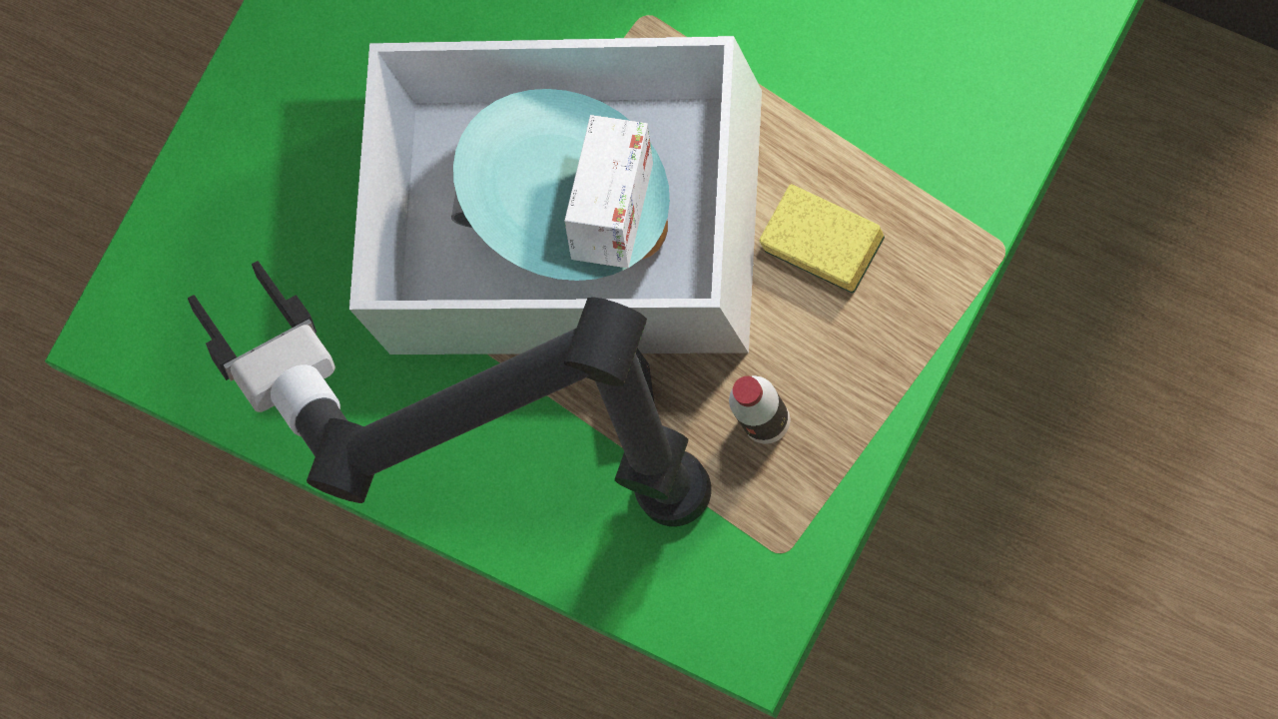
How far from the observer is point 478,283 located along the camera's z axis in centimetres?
480.5

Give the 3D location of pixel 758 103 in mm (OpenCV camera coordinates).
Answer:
(130, -280, 4783)

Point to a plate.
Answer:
[536,181]

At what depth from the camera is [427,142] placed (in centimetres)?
486.4

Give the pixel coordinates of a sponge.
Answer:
(822, 239)

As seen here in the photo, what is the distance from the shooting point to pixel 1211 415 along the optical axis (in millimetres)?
5547

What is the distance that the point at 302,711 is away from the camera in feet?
18.64

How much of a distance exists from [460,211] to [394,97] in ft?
0.48

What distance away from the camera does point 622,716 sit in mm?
5592

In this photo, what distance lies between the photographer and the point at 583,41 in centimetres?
467.8

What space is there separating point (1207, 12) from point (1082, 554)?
2.391 feet

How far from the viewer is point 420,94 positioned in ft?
15.91

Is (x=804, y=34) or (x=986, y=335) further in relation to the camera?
(x=986, y=335)

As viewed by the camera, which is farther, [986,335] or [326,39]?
[986,335]

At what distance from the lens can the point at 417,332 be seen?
15.467 ft

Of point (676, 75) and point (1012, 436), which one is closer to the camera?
point (676, 75)

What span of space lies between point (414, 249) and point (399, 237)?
0.094ft

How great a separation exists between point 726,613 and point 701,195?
469mm

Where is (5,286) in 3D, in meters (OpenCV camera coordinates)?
(-0.859, -0.099, 5.937)
